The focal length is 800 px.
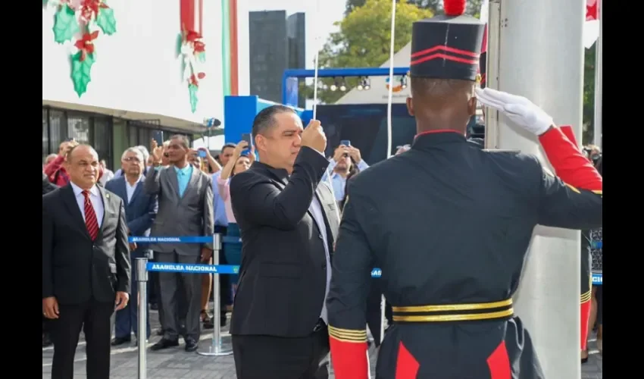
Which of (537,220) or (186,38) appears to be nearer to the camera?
(537,220)

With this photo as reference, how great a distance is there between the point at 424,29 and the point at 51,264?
147 inches

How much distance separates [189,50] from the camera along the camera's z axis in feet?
81.6

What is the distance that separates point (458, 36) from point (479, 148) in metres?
0.36

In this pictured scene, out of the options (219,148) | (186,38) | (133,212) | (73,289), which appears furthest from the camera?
(219,148)

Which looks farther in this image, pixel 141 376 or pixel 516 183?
pixel 141 376

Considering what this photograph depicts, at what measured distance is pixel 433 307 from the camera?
242cm

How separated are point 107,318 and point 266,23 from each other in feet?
122

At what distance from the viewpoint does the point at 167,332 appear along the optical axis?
26.8 ft

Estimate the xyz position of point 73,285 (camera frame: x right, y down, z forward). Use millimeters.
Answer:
(-1694, 654, 5430)

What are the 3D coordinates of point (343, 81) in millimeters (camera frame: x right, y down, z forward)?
(419, -2094, 15422)

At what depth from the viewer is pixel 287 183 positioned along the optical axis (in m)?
3.53

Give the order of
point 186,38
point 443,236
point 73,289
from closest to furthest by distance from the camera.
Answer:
point 443,236 < point 73,289 < point 186,38

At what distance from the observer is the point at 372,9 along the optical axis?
3152 centimetres

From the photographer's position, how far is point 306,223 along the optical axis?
11.8ft

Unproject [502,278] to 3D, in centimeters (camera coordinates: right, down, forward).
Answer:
(55, 27, 243)

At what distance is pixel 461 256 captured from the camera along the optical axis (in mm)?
2389

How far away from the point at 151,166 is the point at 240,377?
4911 millimetres

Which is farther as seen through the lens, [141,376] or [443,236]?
[141,376]

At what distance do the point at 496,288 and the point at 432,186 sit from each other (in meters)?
0.37

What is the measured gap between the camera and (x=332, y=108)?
47.5 feet

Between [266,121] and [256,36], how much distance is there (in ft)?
125

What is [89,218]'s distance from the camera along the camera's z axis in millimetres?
5625
